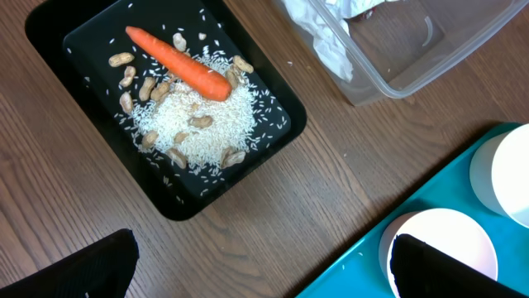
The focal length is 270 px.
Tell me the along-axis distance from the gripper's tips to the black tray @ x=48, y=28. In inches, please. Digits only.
10.0
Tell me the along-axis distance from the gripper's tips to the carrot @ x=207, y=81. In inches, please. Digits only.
8.6
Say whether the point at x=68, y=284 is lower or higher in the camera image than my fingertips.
Lower.
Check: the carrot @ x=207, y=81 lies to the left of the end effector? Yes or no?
Yes.
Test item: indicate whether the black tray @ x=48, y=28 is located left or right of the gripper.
left
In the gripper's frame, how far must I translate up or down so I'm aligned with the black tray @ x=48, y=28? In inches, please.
up 2.5
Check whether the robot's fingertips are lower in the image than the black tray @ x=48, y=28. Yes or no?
Yes.
